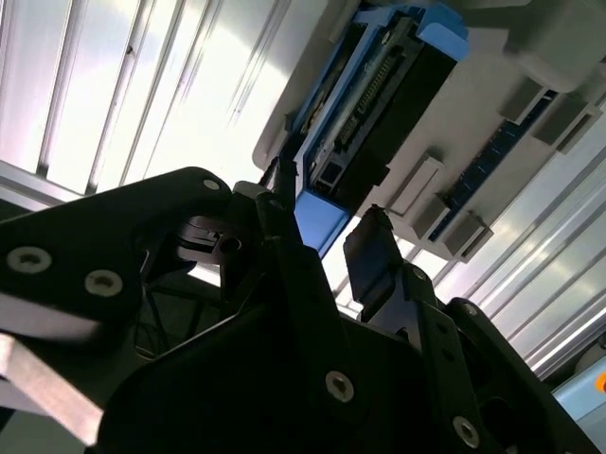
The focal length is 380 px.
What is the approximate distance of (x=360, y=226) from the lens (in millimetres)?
154

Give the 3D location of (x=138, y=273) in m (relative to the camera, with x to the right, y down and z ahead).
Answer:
(-0.030, 0.009, 0.070)

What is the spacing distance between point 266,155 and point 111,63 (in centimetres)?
13.0

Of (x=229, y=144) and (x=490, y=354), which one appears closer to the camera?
(x=490, y=354)

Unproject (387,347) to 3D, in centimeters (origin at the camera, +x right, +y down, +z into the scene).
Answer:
(2.0, 2.8, 8.6)

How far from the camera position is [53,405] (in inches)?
2.37

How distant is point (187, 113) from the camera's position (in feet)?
0.94

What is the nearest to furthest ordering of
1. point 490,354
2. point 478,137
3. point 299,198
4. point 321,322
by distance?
point 321,322
point 490,354
point 299,198
point 478,137

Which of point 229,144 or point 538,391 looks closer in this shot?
point 538,391

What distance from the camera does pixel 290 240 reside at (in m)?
0.10

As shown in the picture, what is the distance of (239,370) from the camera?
0.07 meters

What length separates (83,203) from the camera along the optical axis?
7.9 centimetres

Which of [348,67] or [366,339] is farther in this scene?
[348,67]

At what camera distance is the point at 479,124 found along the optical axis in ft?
0.93

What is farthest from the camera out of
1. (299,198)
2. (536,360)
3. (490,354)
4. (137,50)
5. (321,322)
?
(536,360)

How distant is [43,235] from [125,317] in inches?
0.91

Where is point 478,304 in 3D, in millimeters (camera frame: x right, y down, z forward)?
(182, 81, 383)

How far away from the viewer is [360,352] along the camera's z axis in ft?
0.27

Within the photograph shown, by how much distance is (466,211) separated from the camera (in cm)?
32.1

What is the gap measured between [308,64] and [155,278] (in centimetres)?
21.9

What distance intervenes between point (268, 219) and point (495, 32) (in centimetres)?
13.1

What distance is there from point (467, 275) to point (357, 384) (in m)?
0.34

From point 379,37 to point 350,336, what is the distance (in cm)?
11.9
